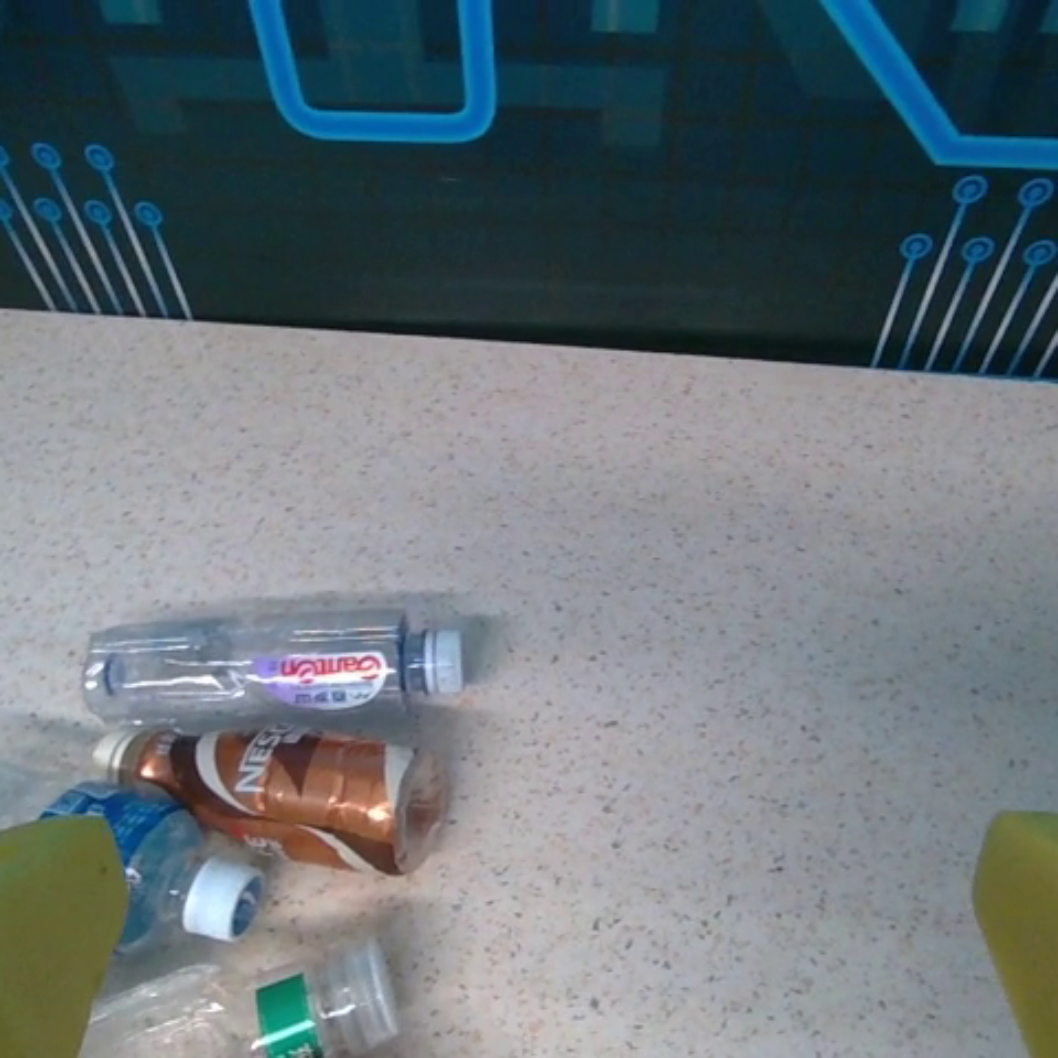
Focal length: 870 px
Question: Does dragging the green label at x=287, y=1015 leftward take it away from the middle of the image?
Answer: yes

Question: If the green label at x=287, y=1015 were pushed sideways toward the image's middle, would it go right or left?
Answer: right

